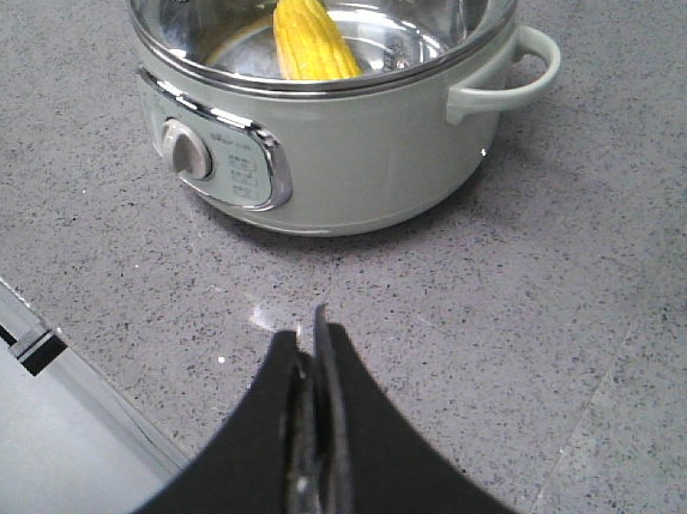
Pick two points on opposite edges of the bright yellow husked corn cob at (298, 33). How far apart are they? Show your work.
Physical size ≈ 4.6 cm
Endpoints: (274, 37), (337, 28)
Apparent size = √((337 − 274)² + (37 − 28)²) = 64 px
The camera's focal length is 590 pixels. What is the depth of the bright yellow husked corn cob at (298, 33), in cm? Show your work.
Distance from the camera = focal length × physical size / apparent size = 590 × 4.6 / 64 = 42.4 cm
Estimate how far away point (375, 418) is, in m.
0.081
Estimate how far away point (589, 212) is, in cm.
40.7
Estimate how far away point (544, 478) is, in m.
0.302
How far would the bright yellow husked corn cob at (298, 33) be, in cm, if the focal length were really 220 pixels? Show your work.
Distance from the camera = focal length × physical size / apparent size = 220 × 4.6 / 64 = 15.8 cm
